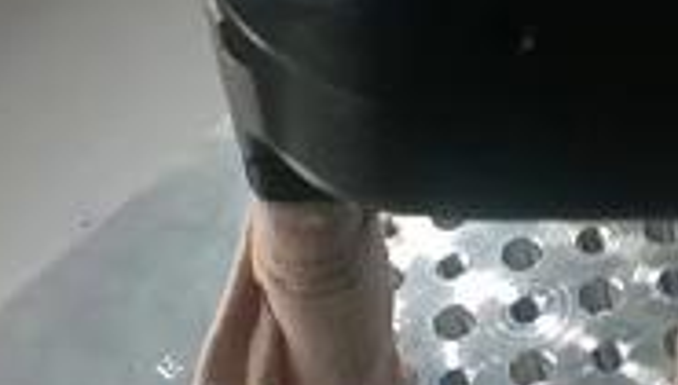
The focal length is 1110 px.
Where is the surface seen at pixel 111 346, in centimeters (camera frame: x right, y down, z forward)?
(-4.7, 3.2, 23.7)

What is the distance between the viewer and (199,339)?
0.230 meters

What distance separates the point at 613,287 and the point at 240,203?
9.0 cm

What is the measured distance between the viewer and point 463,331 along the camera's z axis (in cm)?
20.9

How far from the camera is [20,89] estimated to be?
1.601 metres

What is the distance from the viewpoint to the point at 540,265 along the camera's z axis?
213 millimetres

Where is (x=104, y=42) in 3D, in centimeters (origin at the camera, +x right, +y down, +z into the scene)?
(-31.7, -20.2, 162.1)

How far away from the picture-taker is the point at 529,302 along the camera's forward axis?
208mm

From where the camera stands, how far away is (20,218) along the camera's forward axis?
4.632ft

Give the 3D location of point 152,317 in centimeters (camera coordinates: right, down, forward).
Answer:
(-3.9, 2.6, 23.8)

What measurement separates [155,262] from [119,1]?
1482mm

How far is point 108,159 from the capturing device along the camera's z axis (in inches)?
56.68

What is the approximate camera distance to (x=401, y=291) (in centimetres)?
22.1

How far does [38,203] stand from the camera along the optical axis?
141.9 cm

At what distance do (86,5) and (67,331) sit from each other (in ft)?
4.969
